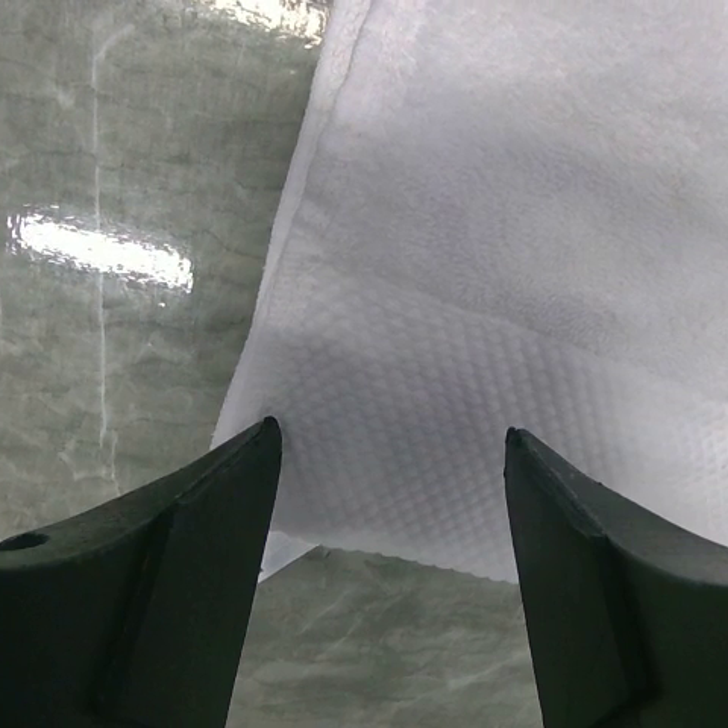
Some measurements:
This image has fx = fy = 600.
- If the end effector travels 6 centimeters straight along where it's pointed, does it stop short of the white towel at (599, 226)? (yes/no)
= No.
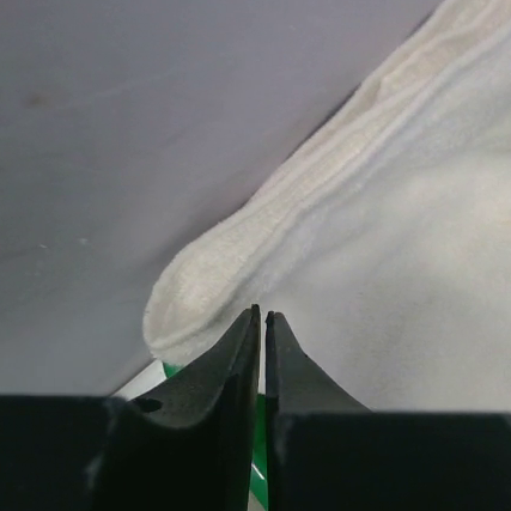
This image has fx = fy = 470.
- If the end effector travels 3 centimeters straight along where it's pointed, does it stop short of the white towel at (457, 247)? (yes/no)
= Yes.
